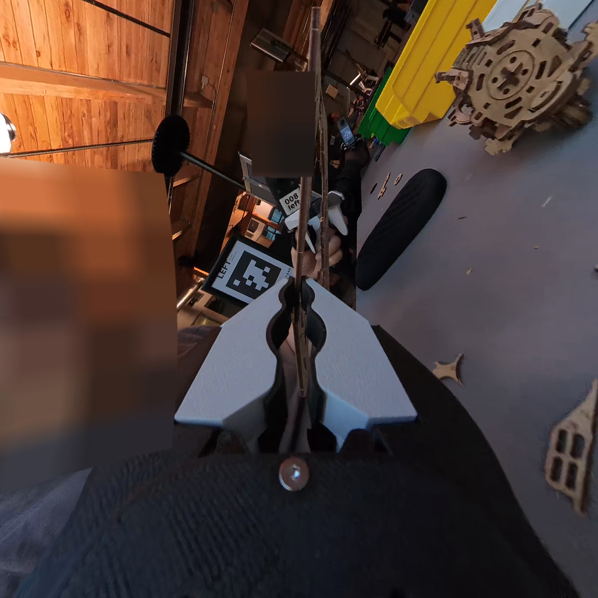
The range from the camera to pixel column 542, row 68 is 16.1 centimeters.
